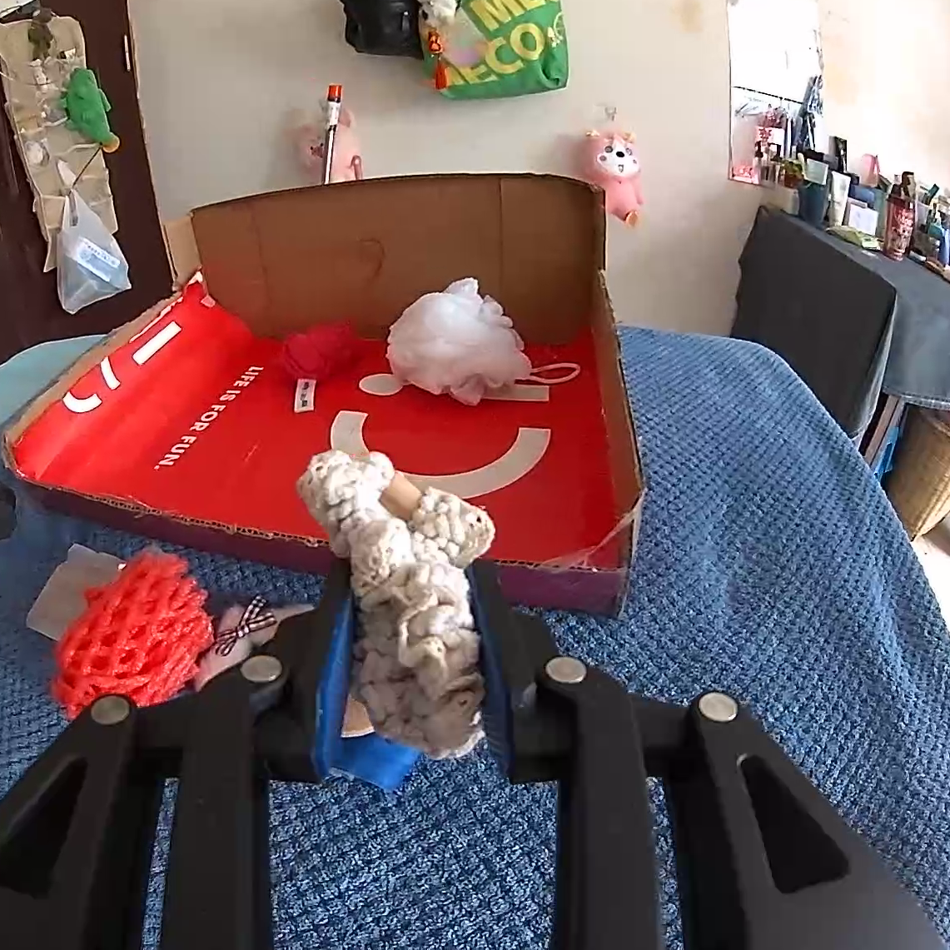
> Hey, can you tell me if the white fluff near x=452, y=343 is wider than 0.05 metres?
Yes.
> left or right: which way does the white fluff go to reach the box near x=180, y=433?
Left.
